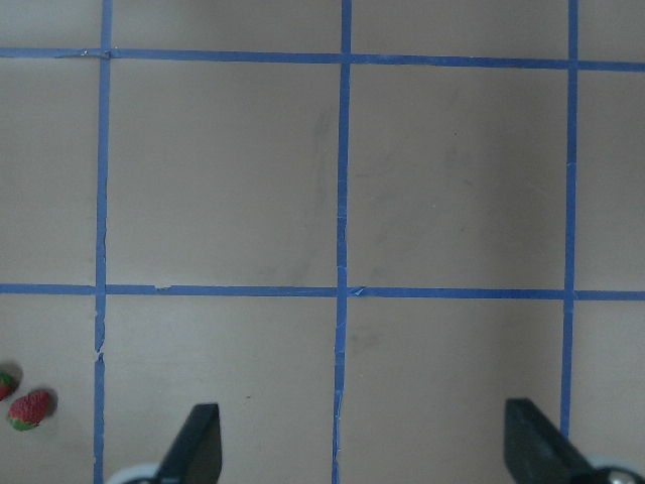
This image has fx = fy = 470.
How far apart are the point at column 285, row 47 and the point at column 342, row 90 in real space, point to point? Approx. 7.1 centimetres
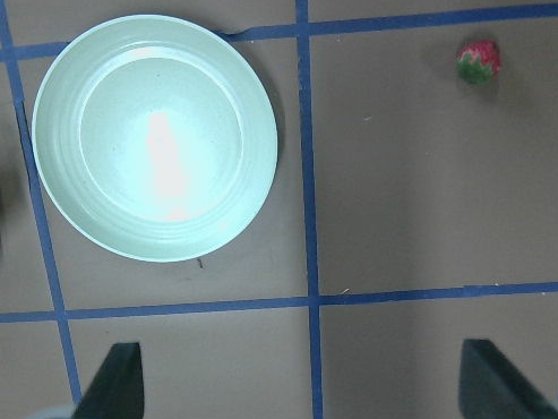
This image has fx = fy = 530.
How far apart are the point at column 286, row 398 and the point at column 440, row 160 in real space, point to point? Approx. 26.9 centimetres
